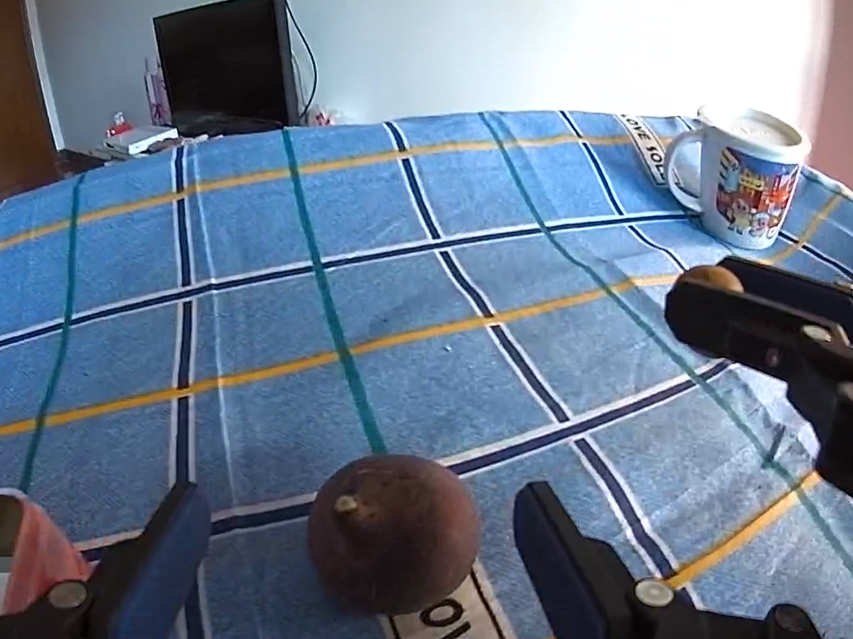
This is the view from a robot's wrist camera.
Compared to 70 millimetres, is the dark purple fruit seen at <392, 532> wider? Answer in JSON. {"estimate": false}
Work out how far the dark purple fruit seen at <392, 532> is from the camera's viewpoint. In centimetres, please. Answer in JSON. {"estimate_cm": 13.1}
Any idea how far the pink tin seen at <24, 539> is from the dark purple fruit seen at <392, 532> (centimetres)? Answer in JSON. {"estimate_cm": 10.6}
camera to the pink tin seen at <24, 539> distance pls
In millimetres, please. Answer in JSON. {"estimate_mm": 119}
